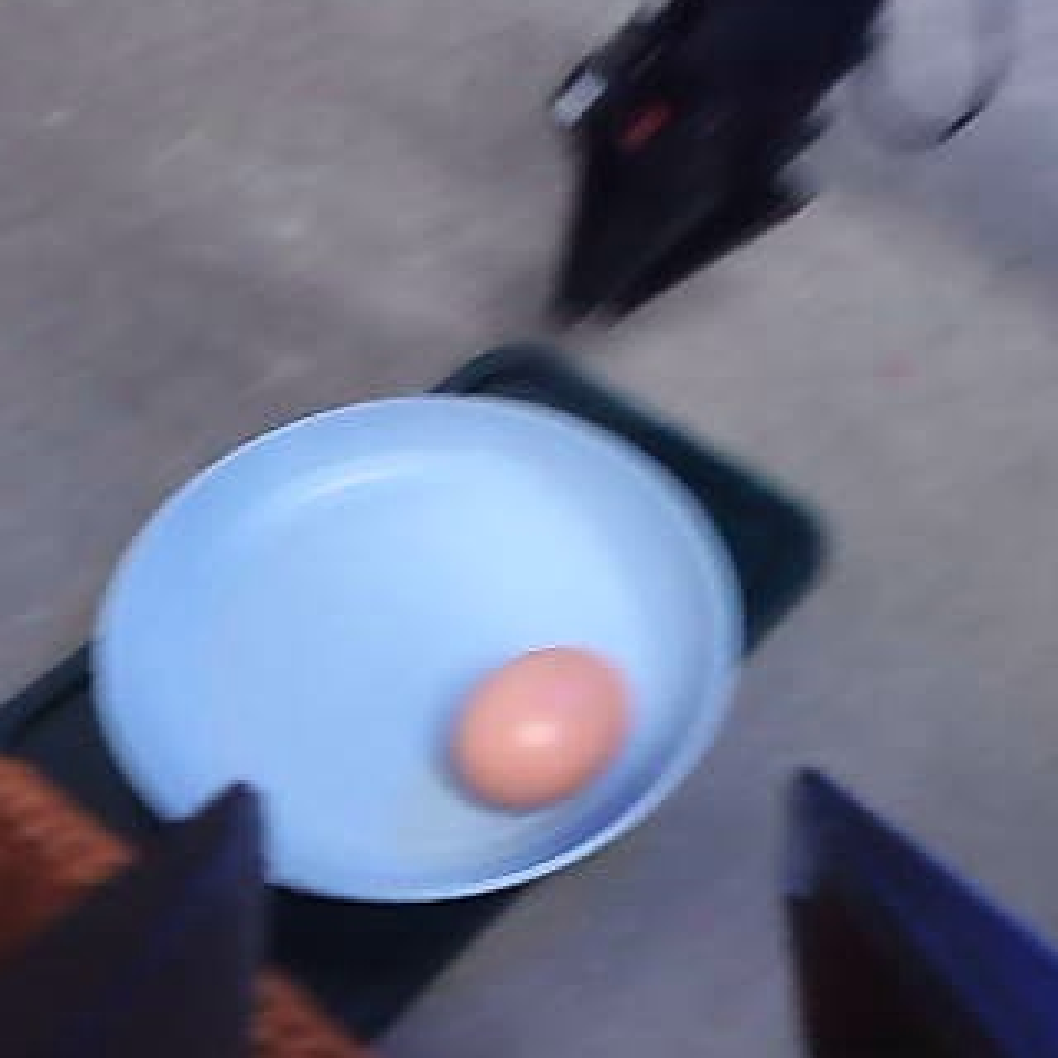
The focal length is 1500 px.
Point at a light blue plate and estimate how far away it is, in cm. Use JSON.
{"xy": [315, 603], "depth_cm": 52.5}
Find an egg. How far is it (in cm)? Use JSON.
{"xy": [543, 722], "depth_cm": 45.6}
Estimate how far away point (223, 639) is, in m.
0.512
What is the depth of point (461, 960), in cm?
43.8
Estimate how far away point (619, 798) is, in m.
0.456
